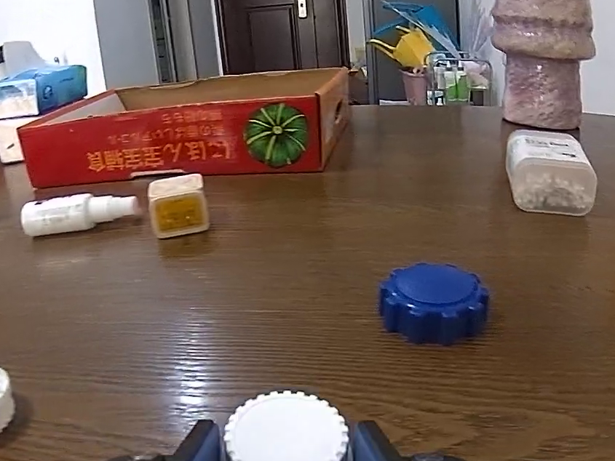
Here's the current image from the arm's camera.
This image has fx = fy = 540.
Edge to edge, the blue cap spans 0.053 m.
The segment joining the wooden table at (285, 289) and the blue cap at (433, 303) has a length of 0.090 m.
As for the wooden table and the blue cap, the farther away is the wooden table.
